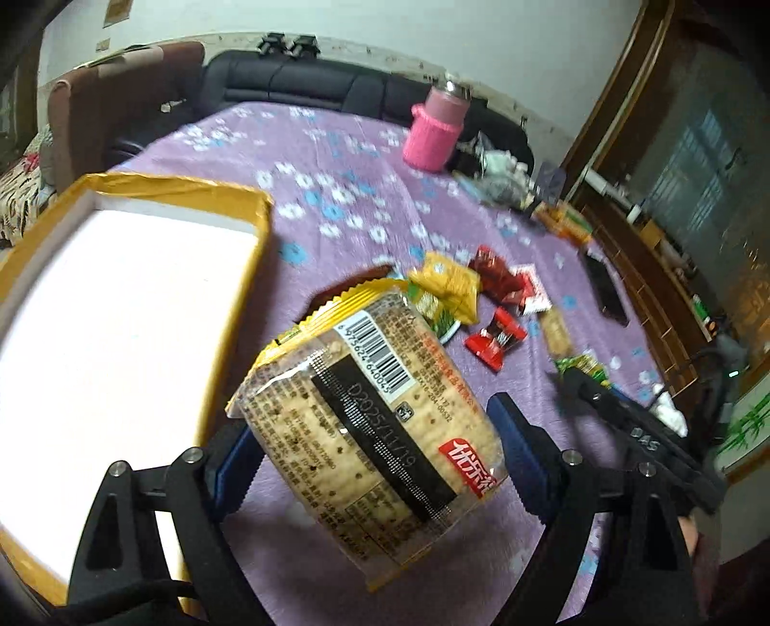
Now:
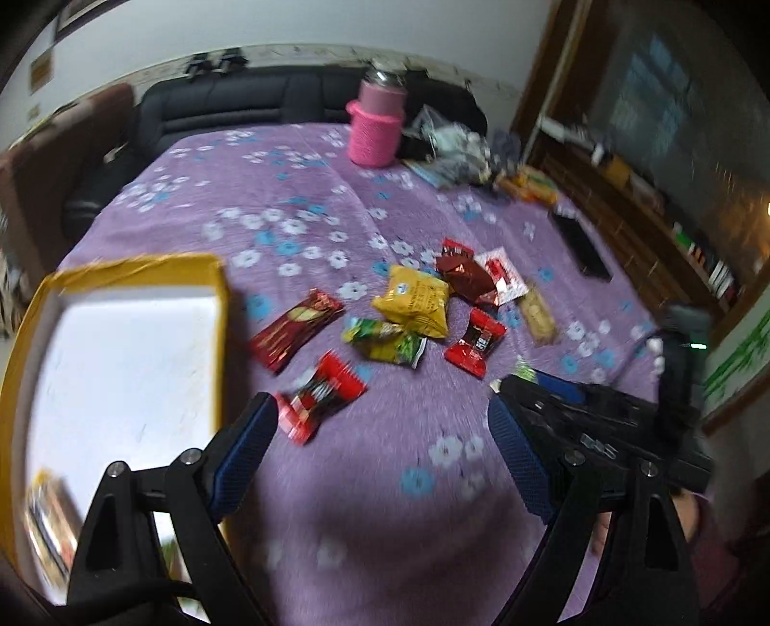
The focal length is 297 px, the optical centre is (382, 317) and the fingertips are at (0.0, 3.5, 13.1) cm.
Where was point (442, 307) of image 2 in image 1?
[474, 295]
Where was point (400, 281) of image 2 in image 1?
[437, 262]
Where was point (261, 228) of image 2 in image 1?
[311, 189]
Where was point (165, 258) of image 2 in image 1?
[217, 184]
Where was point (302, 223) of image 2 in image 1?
[351, 194]
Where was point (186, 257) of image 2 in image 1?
[238, 188]
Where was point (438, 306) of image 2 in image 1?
[471, 291]
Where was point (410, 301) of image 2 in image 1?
[446, 281]
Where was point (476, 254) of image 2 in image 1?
[508, 264]
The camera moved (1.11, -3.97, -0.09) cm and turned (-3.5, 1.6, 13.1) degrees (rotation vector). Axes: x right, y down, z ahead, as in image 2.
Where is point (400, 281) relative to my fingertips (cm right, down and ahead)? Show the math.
In image 1: (437, 262)
Lens distortion: small
Without the rotation = (437, 262) rotated by (3.5, -1.6, -13.1) degrees = (413, 233)
Disparity in y = 233 − 281 = -48 px
Pixels from centre = 233 − 317 = -84 px
Depth = (focal length × move down − pixels from centre × move ahead) ÷ disparity = (297 × (-3.97) − (-84) × (-0.09)) ÷ (-48) = (-1179.09 − 7.56) ÷ (-48) = -1186.65 ÷ (-48) = 24.7 cm
Right of the camera = (x − centre x) × depth ÷ focal length = (400 − 382) × 24.7 ÷ 297 = 1.5 cm
Down from the camera = (y − centre y) × depth ÷ focal length = (281 − 317) × 24.7 ÷ 297 = -3.0 cm
Offset = (right, down, depth) − fingertips = (1.5, -3.0, 24.7) − (0.0, 3.5, 13.1) = (1.5, -6.5, 11.6) cm
Between the fingers? no
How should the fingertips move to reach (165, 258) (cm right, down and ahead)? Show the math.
In image 1: (217, 184)
Lens distortion: too large to triangulate
Estimated depth ≈ 19.4 cm
Right of the camera ≈ -18.0 cm
Down from the camera ≈ -4.9 cm
Offset = (right, down, depth) − fingertips = (-18.0, -4.9, 19.4) − (0.0, 3.5, 13.1) = (-18.0, -8.4, 6.3) cm
Between the fingers? no
